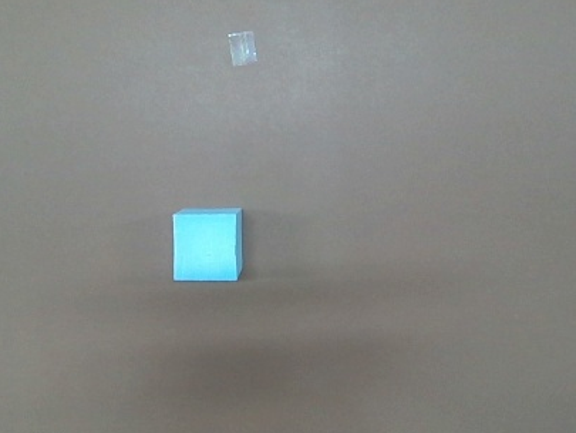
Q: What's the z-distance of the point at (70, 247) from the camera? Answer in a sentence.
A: The distance between the lens and the point at (70, 247) is 55.6 cm.
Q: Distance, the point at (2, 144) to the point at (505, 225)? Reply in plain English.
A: Straight-line distance, the point at (2, 144) to the point at (505, 225): 50.9 cm.
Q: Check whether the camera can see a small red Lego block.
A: no
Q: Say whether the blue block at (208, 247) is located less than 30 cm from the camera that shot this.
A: no
